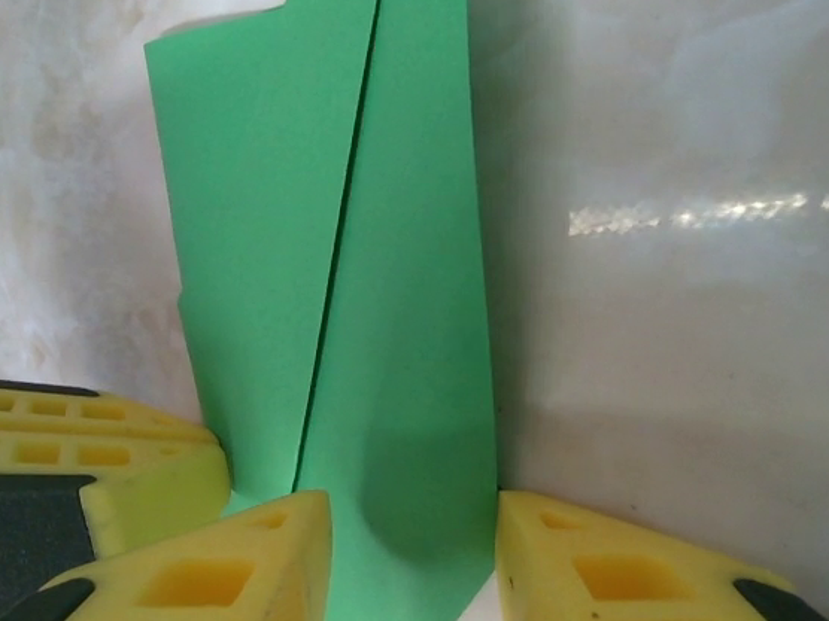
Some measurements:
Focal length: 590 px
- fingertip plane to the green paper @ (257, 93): 4.9 centimetres
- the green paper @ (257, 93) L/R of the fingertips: Left
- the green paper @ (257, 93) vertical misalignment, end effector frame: 5.9 centimetres up
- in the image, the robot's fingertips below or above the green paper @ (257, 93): Below
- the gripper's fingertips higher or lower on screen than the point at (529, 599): Higher
